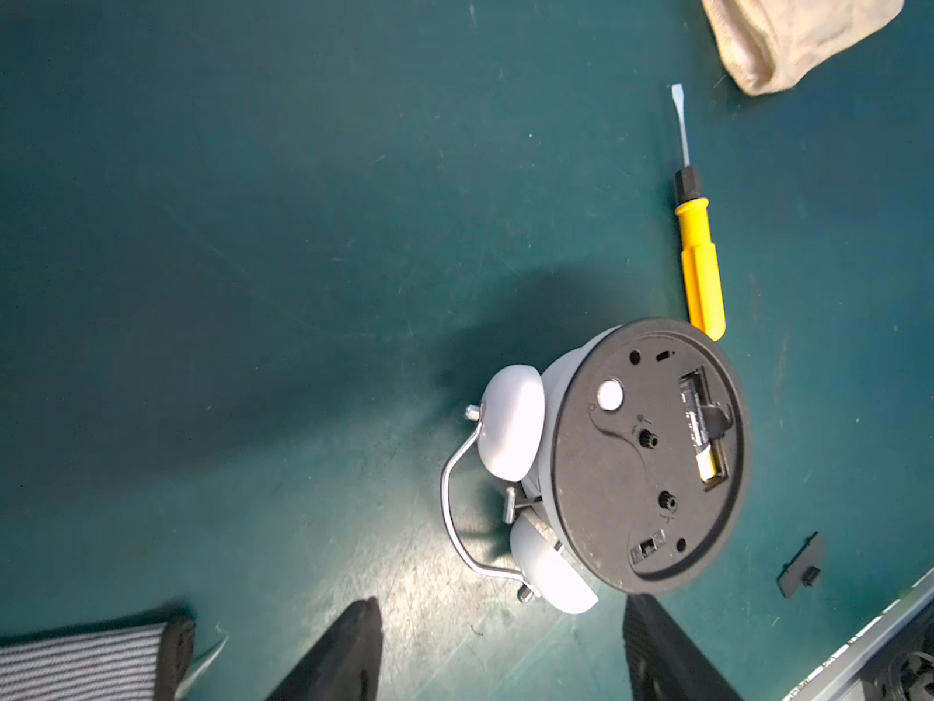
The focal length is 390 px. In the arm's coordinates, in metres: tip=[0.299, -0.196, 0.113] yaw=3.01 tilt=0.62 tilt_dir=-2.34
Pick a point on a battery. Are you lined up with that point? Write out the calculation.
Battery: pixel (704, 437)
Where the gripper would land if lowered vertically: (424, 492)
Error right in the picture ~ 0.120 m
Error up in the picture ~ 0.024 m
Picture right, in the arm's axes = (cos(yaw), sin(yaw)) = (cos(3.01), sin(3.01)) = (-0.991, 0.131)
Picture up, in the arm's axes = (-sin(yaw), cos(yaw)) = (-0.131, -0.991)
Move = error right * picture right + error up * picture up = 0.120 * (-0.991, 0.131) + 0.024 * (-0.131, -0.991) = (-0.122, -0.008) m
Target = tip + move = (0.299, -0.196) + (-0.122, -0.008) = (0.177, -0.204) m
Distance to move = sqrt((-0.122)**2 + (-0.008)**2) = 0.122 m
Lined up (within 0.02 m)? 0.122 >= 0.02, so no
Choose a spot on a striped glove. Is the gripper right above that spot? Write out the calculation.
Striped glove: pixel (73, 662)
Where the gripper would land if lowered vertically: (424, 492)
Error right in the picture ~ -0.124 m
Error up in the picture ~ -0.042 m
Picture right, in the arm's axes = (cos(yaw), sin(yaw)) = (cos(3.01), sin(3.01)) = (-0.991, 0.131)
Picture up, in the arm's axes = (-sin(yaw), cos(yaw)) = (-0.131, -0.991)
Move = error right * picture right + error up * picture up = -0.124 * (-0.991, 0.131) + (-0.042) * (-0.131, -0.991) = (0.128, 0.025) m
Target = tip + move = (0.299, -0.196) + (0.128, 0.025) = (0.427, -0.171) m
Distance to move = sqrt(0.128**2 + 0.025**2) = 0.130 m
Lined up (within 0.02 m)? 0.130 >= 0.02, so no
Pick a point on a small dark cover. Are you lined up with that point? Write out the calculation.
Small dark cover: pixel (802, 567)
Where the gripper would land if lowered vertically: (424, 492)
Error right in the picture ~ 0.283 m
Error up in the picture ~ -0.083 m
Picture right, in the arm's axes = (cos(yaw), sin(yaw)) = (cos(3.01), sin(3.01)) = (-0.991, 0.131)
Picture up, in the arm's axes = (-sin(yaw), cos(yaw)) = (-0.131, -0.991)
Move = error right * picture right + error up * picture up = 0.283 * (-0.991, 0.131) + (-0.083) * (-0.131, -0.991) = (-0.270, 0.119) m
Target = tip + move = (0.299, -0.196) + (-0.270, 0.119) = (0.029, -0.077) m
Distance to move = sqrt((-0.270)**2 + 0.119**2) = 0.295 m
Lined up (within 0.02 m)? 0.295 >= 0.02, so no
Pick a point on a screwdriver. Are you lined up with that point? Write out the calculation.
Screwdriver: pixel (701, 260)
Where the gripper would land if lowered vertically: (424, 492)
Error right in the picture ~ 0.163 m
Error up in the picture ~ 0.116 m
Picture right, in the arm's axes = (cos(yaw), sin(yaw)) = (cos(3.01), sin(3.01)) = (-0.991, 0.131)
Picture up, in the arm's axes = (-sin(yaw), cos(yaw)) = (-0.131, -0.991)
Move = error right * picture right + error up * picture up = 0.163 * (-0.991, 0.131) + 0.116 * (-0.131, -0.991) = (-0.177, -0.094) m
Target = tip + move = (0.299, -0.196) + (-0.177, -0.094) = (0.122, -0.290) m
Distance to move = sqrt((-0.177)**2 + (-0.094)**2) = 0.200 m
Lined up (within 0.02 m)? 0.200 >= 0.02, so no
